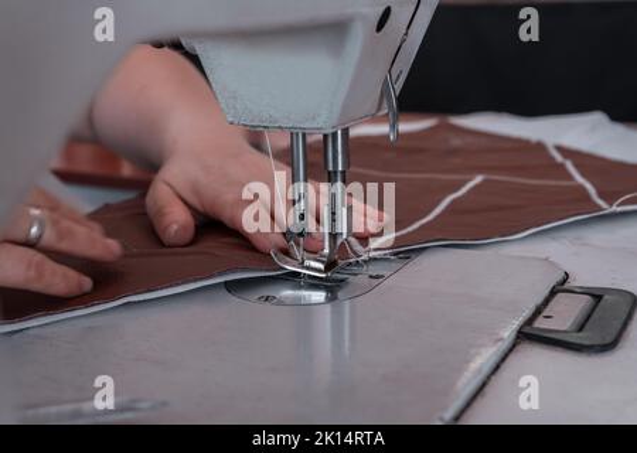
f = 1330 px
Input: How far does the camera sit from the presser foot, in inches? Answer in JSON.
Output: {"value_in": 20.6}
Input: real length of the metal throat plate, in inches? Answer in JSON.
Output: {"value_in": 2.9}
